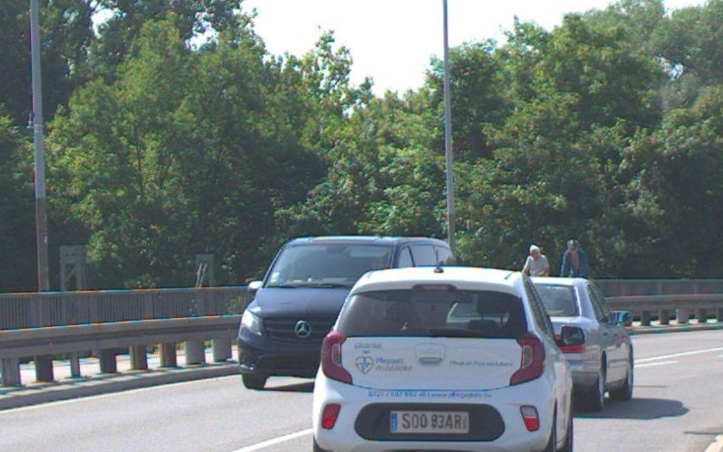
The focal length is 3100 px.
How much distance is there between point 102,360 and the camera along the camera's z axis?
124ft

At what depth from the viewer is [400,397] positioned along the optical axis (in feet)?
64.4

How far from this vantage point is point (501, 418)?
64.0ft

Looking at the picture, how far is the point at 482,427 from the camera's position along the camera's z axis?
64.4 feet

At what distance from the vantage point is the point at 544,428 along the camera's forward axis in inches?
758

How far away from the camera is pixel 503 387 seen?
19.6 m

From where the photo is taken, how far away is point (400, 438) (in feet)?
64.2

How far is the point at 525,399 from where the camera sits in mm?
19567

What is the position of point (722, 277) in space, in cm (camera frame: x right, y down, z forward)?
(917, 131, 7910)

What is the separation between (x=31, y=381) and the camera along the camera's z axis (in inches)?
1376

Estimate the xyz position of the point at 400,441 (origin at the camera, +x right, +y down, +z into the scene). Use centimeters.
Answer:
(24, 136, 1959)
